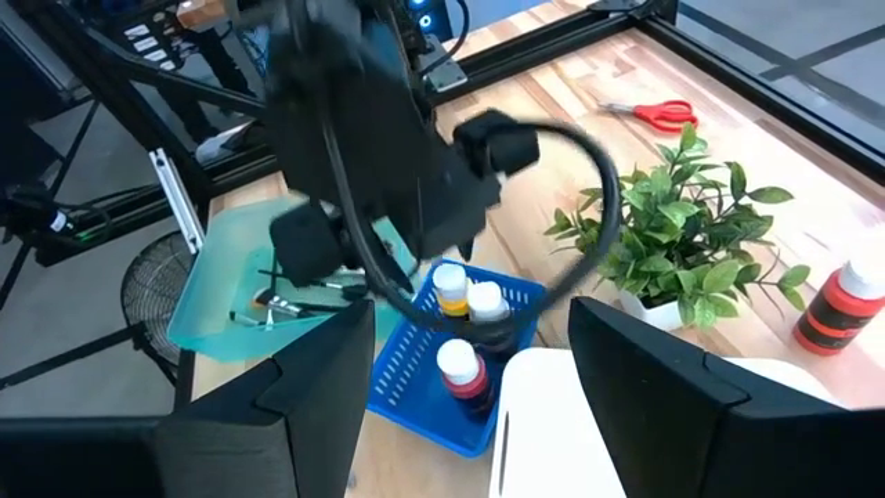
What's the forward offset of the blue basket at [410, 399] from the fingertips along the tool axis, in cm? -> 24.2 centimeters
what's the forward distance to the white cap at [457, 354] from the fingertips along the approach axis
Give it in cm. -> 17.9 centimeters
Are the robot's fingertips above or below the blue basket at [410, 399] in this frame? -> above
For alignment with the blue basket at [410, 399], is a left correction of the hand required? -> yes
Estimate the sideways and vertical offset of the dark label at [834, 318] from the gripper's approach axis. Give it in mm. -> right: 274 millimeters, then down: 107 millimeters
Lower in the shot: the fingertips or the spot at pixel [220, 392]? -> the spot at pixel [220, 392]
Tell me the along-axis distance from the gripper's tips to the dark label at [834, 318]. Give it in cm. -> 18.8 centimeters
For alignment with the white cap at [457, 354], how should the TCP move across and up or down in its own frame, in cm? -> right: 0.1 centimeters, then down: 13.1 centimeters
